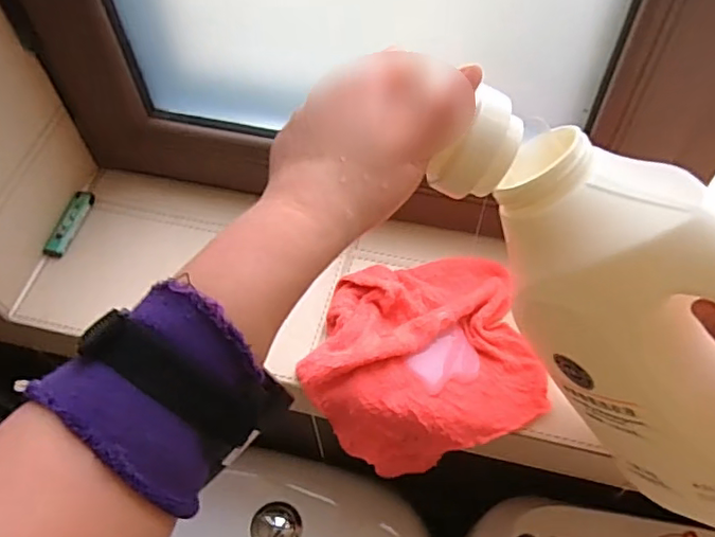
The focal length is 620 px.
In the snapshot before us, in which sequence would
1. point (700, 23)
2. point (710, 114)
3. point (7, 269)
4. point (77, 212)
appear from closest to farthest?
point (700, 23) → point (710, 114) → point (7, 269) → point (77, 212)

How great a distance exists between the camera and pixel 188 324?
258 mm

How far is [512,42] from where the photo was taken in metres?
0.722

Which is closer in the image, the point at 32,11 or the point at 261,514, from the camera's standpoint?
the point at 32,11

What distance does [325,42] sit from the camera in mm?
715

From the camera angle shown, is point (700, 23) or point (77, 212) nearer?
point (700, 23)

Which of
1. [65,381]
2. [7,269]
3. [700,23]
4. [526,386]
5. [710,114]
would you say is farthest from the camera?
[7,269]

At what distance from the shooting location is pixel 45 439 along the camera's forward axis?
0.750 feet

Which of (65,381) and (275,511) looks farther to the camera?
(275,511)

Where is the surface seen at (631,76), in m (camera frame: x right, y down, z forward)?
(0.200, -0.139, 0.455)

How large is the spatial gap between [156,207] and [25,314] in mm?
174

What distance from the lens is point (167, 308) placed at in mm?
262

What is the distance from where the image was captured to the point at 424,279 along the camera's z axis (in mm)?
601

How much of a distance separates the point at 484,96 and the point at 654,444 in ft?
0.810

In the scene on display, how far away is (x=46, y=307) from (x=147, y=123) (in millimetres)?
213

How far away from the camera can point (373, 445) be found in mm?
556

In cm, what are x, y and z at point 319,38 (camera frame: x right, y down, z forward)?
(-4.2, -25.6, 71.0)

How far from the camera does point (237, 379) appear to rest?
27.0 centimetres

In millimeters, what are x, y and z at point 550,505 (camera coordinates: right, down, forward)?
(183, 225, 575)

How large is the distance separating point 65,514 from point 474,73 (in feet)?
0.893

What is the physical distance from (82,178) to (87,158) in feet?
0.074

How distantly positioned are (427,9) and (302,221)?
517 mm

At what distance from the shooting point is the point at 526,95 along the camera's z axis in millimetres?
745
